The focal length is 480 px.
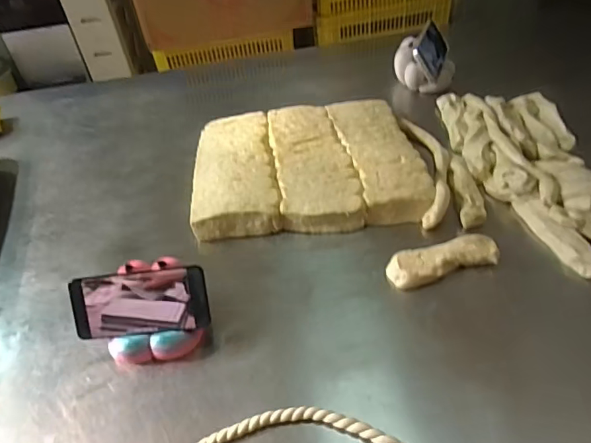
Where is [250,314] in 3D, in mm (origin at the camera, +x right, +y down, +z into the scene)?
(-59, 120, 627)

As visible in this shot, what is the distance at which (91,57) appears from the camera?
225.2 centimetres

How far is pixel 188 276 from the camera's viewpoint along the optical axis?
1.844 ft

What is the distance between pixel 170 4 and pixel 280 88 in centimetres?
112.9

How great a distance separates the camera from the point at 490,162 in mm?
761

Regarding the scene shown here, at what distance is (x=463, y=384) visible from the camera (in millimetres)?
552

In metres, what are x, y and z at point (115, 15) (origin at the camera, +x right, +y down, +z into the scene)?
(-0.817, -0.934, 2.195)

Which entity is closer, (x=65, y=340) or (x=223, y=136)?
(x=65, y=340)

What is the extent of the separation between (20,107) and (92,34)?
1.31 metres

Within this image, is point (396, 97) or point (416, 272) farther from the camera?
point (396, 97)

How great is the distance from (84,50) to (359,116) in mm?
1848

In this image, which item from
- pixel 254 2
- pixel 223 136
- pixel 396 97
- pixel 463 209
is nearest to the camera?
pixel 463 209

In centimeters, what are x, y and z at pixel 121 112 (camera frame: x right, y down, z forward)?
(-36.8, -23.0, 102.6)

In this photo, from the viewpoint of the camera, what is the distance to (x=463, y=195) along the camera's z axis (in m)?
0.71

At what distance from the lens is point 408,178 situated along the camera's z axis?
2.368 feet

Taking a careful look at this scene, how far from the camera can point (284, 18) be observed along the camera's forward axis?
79.99 inches

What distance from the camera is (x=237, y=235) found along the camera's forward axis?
713 mm

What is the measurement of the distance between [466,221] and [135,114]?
0.70 metres

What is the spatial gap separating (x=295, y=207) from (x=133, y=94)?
0.58m

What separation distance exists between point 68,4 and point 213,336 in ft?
6.69

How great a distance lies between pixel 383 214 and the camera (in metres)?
0.70

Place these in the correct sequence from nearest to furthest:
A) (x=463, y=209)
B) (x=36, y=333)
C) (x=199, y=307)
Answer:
1. (x=199, y=307)
2. (x=36, y=333)
3. (x=463, y=209)
